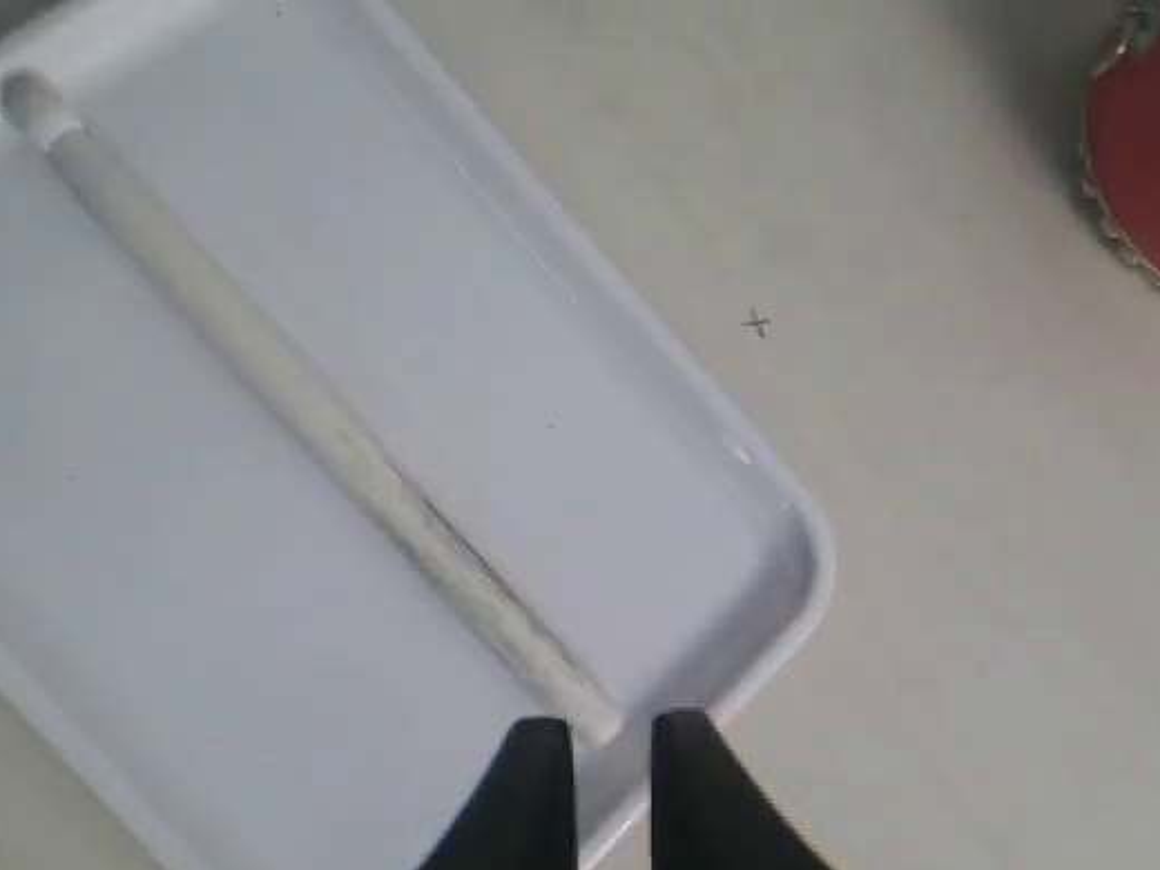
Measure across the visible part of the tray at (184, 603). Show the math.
Physical size ≈ 19.7 cm
Edge pixels: (3, 692), (561, 212)
Size in pixels = √((561 − 3)² + (692 − 212)²) = 736 px
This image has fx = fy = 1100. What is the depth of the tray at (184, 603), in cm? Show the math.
Depth = focal length × physical size / size in pixels = 1100 × 19.7 / 736 = 29.4 cm
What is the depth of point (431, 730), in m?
0.297
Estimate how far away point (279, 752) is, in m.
0.288
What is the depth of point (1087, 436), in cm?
36.4
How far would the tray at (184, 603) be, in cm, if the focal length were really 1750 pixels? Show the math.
Depth = focal length × physical size / size in pixels = 1750 × 19.7 / 736 = 46.8 cm
